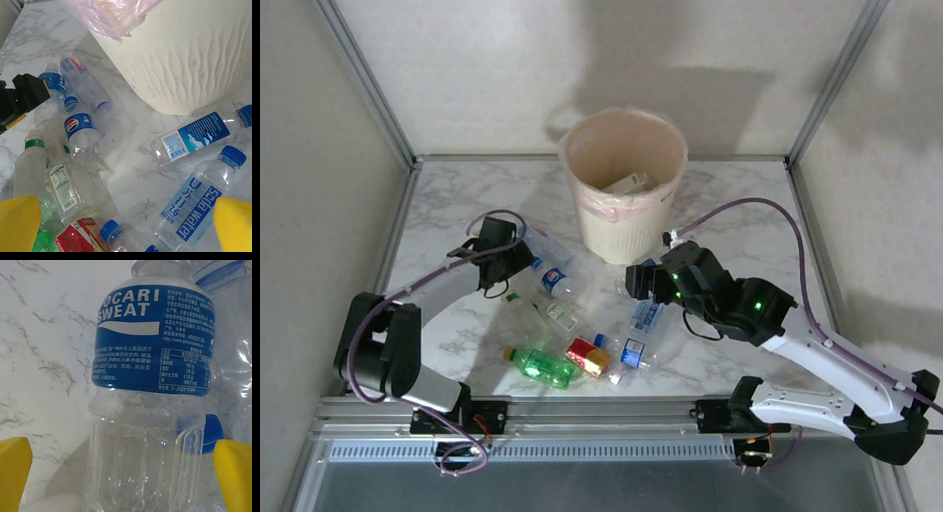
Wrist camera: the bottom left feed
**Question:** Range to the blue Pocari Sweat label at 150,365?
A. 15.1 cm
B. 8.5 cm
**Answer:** B. 8.5 cm

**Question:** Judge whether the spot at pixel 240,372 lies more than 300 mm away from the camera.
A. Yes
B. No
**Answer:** B. No

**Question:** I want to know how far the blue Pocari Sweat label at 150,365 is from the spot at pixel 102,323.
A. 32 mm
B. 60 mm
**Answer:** A. 32 mm

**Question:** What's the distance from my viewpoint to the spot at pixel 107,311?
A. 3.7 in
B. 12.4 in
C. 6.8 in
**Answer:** A. 3.7 in

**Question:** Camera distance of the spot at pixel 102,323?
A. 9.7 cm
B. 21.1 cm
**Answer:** A. 9.7 cm

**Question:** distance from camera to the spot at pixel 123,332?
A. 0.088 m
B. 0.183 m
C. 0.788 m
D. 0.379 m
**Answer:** A. 0.088 m

